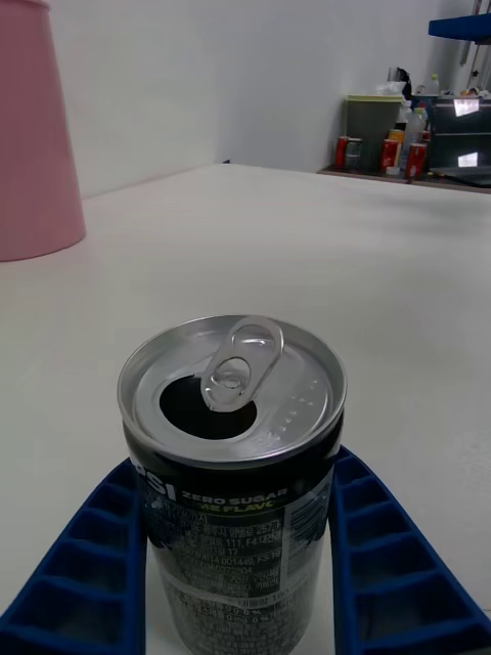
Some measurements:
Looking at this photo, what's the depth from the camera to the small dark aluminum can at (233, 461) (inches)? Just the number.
3.4
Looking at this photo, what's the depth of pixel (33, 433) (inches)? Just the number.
8.4
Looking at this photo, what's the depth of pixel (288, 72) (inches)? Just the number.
41.2
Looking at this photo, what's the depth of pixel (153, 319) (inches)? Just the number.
12.5
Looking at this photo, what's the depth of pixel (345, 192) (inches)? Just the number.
27.1
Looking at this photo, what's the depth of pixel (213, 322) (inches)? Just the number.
5.1
